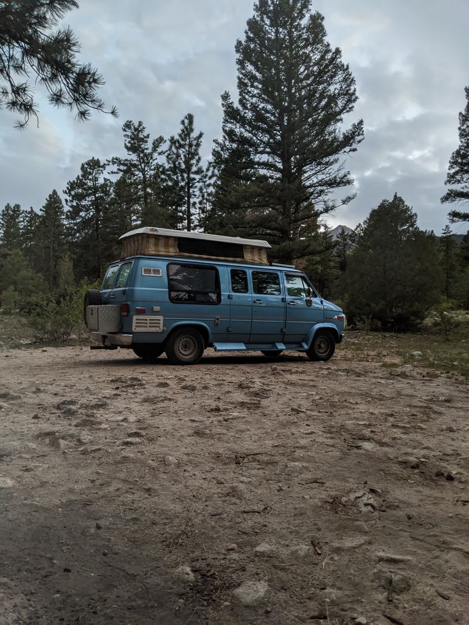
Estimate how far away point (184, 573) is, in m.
2.145
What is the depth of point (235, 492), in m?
3.039
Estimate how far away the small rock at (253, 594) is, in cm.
200.8
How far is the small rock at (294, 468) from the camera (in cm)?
343.4
